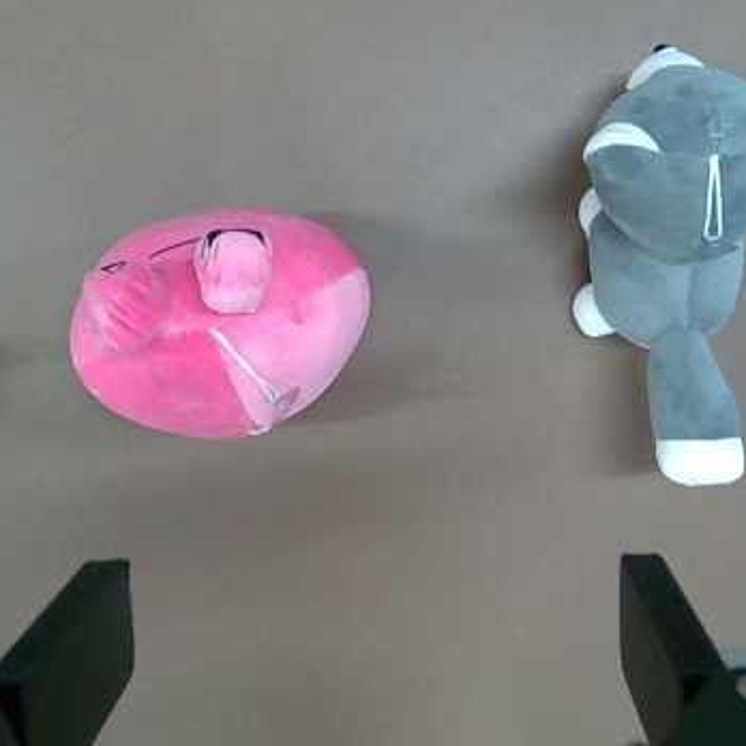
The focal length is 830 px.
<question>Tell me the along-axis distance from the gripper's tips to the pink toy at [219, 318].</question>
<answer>About 300 mm along the axis.</answer>
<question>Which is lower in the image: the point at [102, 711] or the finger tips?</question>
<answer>In the image, the point at [102, 711] appears lower than the finger tips.</answer>
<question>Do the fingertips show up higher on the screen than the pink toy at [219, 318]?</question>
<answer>No.</answer>
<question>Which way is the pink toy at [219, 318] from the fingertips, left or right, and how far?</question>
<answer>Around 104 mm to the left.</answer>
